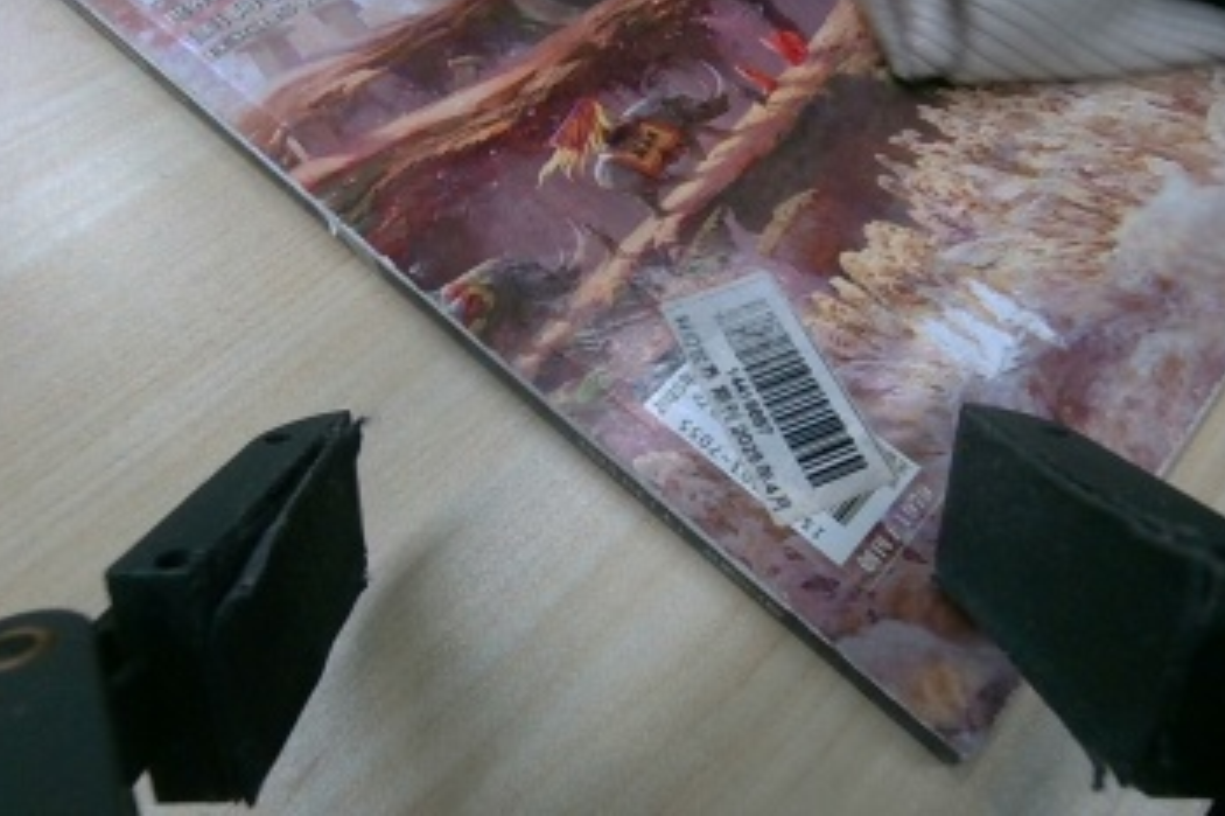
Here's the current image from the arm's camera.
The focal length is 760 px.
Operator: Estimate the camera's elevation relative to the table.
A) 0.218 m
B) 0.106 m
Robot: B)
